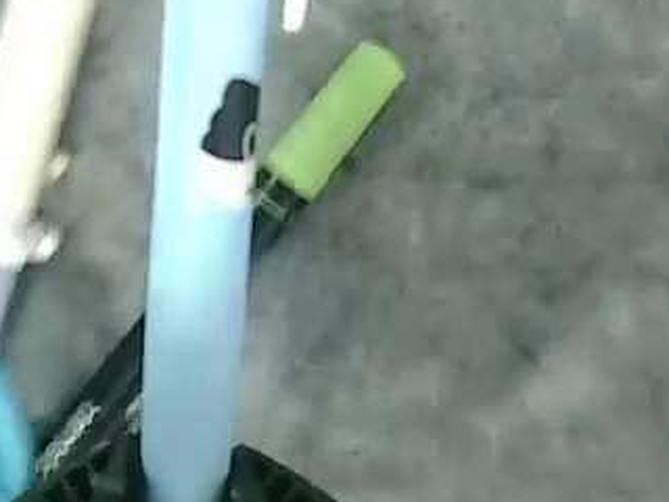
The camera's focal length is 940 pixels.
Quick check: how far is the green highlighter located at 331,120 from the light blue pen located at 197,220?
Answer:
About 51 mm.
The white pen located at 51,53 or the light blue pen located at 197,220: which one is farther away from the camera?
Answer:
The white pen, I'd say.
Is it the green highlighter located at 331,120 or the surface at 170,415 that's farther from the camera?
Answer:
The green highlighter located at 331,120 is the farther one.
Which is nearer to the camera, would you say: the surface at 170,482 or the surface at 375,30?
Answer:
The nearer one is the surface at 170,482.
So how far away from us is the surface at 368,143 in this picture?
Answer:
I'd say 168 mm.
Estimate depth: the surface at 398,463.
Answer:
Estimated at 178 mm.
